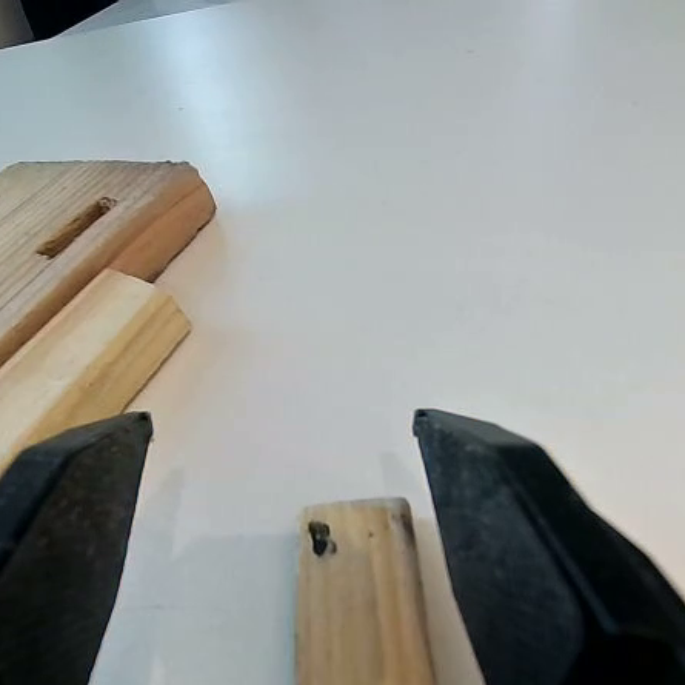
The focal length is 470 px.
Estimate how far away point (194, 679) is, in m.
0.098
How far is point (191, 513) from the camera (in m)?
0.124
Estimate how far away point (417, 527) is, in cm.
10.8
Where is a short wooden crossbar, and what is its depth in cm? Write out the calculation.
Position in the image: (362, 618)
Opposite edges: (296, 618), (425, 618)
Size in pixels = 425 - 296 = 129 px
Actual size ~ 2.5 cm
Distance = focal length * actual size / size in pixels = 470 * 2.5 / 129 = 9.1 cm
